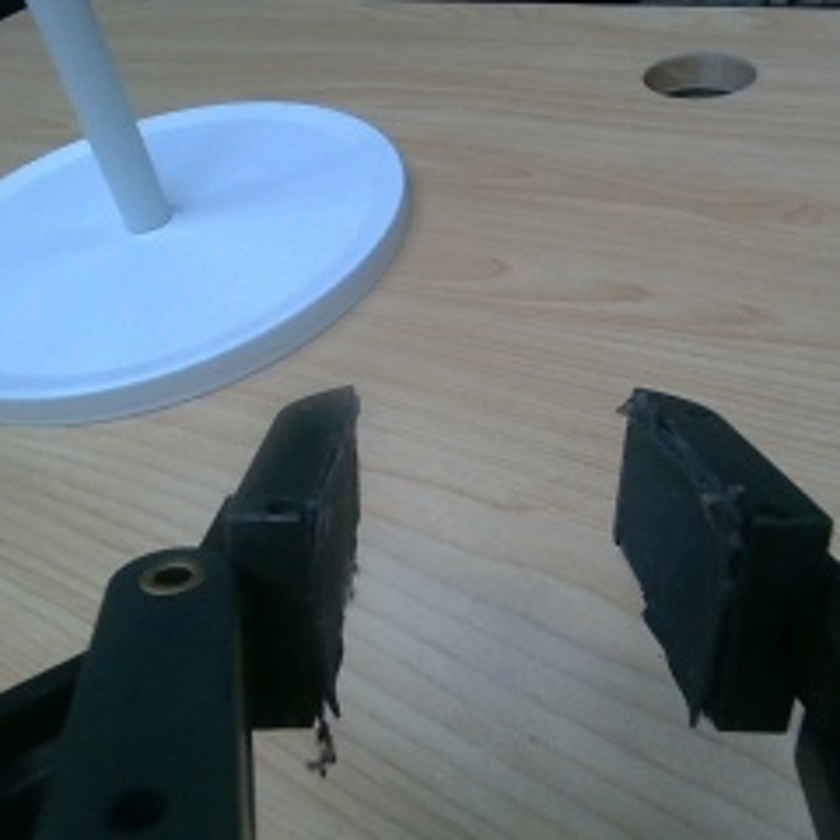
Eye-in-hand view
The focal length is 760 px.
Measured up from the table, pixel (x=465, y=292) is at 0.0 centimeters.
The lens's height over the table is 15.7 centimeters.
